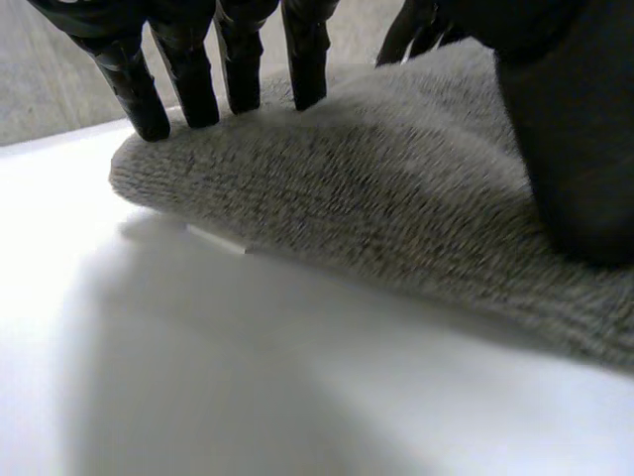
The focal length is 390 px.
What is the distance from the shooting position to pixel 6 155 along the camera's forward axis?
1.619 feet

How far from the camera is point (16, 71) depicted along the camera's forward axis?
517 mm

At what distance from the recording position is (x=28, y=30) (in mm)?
513

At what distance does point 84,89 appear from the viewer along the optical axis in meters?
0.571

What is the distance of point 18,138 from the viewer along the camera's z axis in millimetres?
537

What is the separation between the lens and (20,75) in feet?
1.709

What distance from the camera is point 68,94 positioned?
1.839 feet

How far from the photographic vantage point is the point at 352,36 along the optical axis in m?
0.842

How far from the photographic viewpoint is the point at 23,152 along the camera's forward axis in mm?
501
